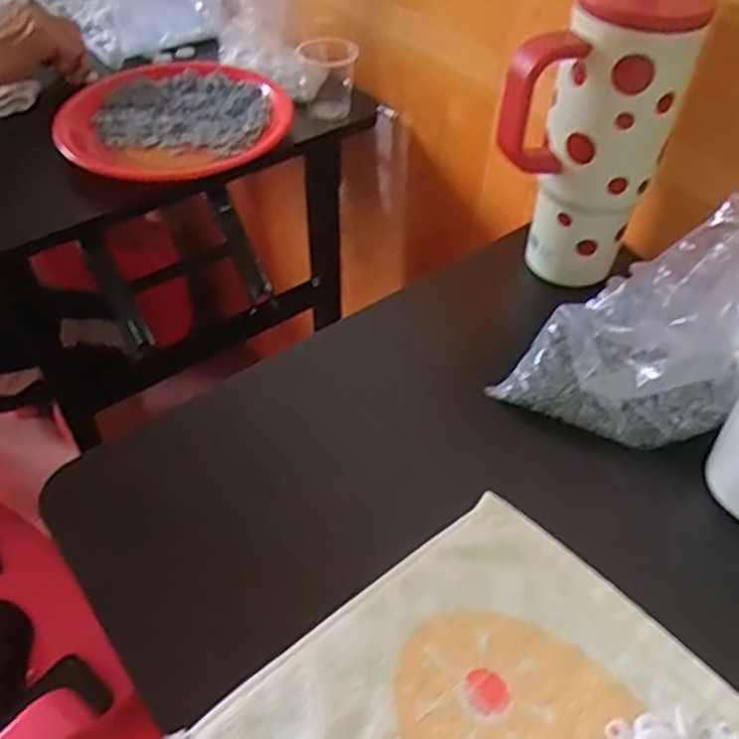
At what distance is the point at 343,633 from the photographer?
368mm

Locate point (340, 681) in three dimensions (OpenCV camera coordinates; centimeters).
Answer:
(-1.5, 15.7, 35.2)

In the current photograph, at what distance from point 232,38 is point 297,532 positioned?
2.099 feet

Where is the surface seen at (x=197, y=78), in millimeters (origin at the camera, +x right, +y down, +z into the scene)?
(-201, -338, 814)

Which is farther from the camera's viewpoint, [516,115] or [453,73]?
[453,73]

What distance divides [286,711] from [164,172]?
1.709ft

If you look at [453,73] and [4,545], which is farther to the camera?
[4,545]

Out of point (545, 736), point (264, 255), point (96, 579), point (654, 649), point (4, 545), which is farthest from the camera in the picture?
point (264, 255)

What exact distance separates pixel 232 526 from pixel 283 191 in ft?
3.112

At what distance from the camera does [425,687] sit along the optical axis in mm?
352

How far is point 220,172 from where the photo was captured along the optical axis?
0.692m

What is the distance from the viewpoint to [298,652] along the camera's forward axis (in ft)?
1.188

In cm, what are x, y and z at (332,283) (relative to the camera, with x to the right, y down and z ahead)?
(-5.1, -11.8, 96.3)

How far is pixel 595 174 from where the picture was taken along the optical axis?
1.606 feet

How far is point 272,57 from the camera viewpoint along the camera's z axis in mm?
836

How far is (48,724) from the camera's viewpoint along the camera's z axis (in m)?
0.585

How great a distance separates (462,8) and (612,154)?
283 mm

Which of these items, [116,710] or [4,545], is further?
[4,545]

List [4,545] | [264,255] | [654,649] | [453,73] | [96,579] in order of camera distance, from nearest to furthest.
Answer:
[654,649] → [96,579] → [453,73] → [4,545] → [264,255]

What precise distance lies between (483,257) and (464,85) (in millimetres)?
239

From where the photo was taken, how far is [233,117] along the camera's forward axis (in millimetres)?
762

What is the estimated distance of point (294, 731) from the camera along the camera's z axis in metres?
0.336

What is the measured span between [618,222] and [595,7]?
15.2 cm
